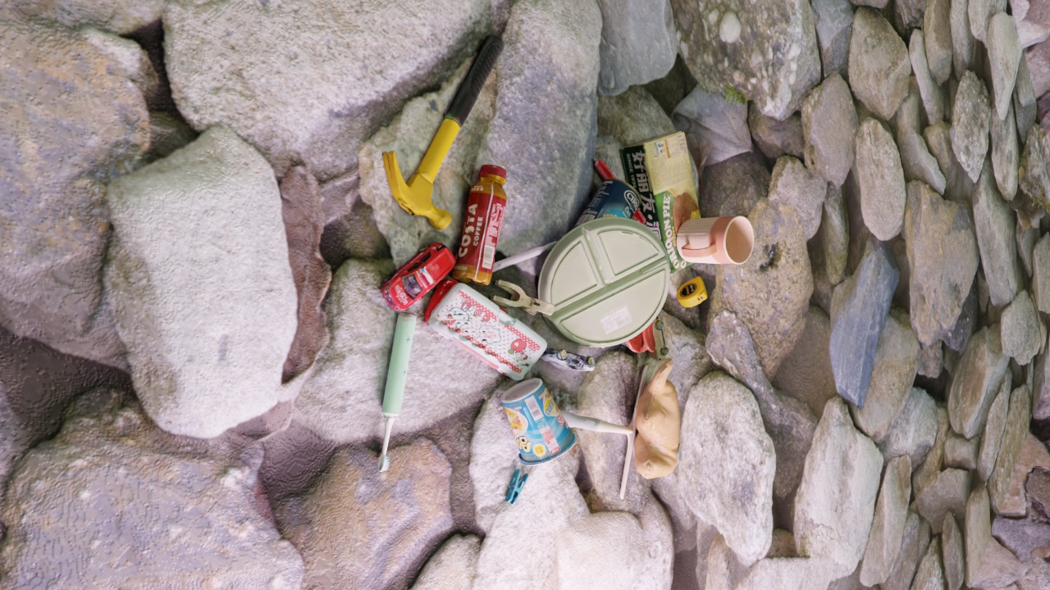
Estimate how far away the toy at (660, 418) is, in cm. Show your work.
Opposite edges: (666, 359), (660, 477)
True span: about 21.0 cm
Span in the image = sqrt((666 - 660)^2 + (477 - 359)^2) = 118 px
Focal length: about 750 px
Depth = focal length * true span / span in the image = 750 * 21.0 / 118 = 133.5 cm
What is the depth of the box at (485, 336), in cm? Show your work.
Opposite edges: (432, 295), (535, 363)
True span: about 18.4 cm
Span in the image = sqrt((535 - 432)^2 + (363 - 295)^2) = 123 px
Depth = focal length * true span / span in the image = 750 * 18.4 / 123 = 112.2 cm
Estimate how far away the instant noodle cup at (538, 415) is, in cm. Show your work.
Opposite edges: (524, 380), (550, 460)
True span: about 13.1 cm
Span in the image = sqrt((550 - 524)^2 + (460 - 380)^2) = 84 px
Depth = focal length * true span / span in the image = 750 * 13.1 / 84 = 117.0 cm
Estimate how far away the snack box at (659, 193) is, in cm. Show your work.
Opposite edges: (646, 140), (686, 267)
True span: about 23.9 cm
Span in the image = sqrt((686 - 646)^2 + (267 - 140)^2) = 133 px
Depth = focal length * true span / span in the image = 750 * 23.9 / 133 = 134.8 cm
